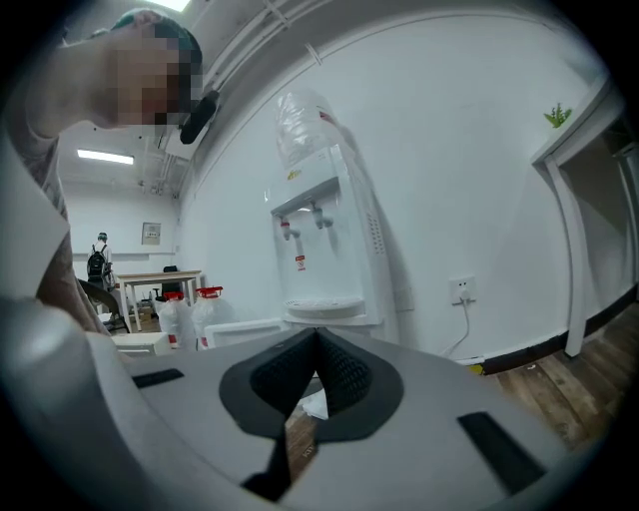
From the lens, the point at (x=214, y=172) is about 1617 mm away.
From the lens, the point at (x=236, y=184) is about 1208 mm away.
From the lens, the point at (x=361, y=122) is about 584 mm away.
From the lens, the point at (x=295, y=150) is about 481 mm away.
